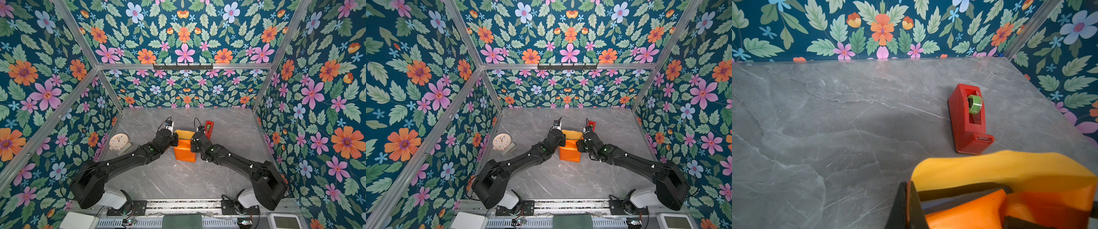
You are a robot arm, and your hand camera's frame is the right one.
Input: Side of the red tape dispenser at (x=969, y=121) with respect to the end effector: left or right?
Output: right
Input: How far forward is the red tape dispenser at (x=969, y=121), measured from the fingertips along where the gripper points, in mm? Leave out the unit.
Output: 189
